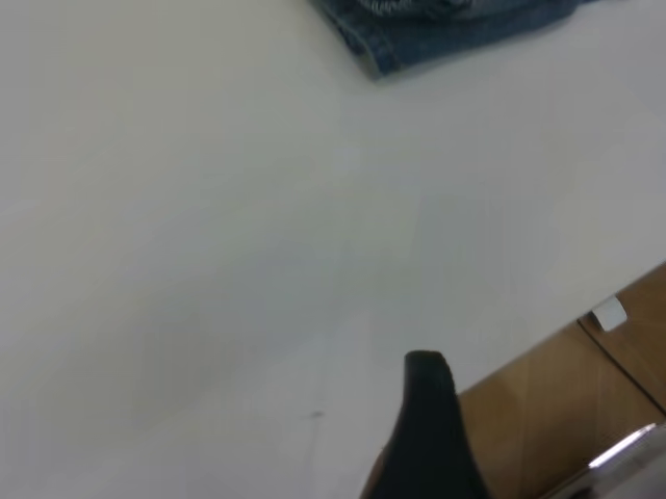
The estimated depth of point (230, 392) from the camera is 39.3 centimeters.
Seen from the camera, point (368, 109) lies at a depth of 48.0 centimeters.
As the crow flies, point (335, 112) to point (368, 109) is 2.5 centimeters.
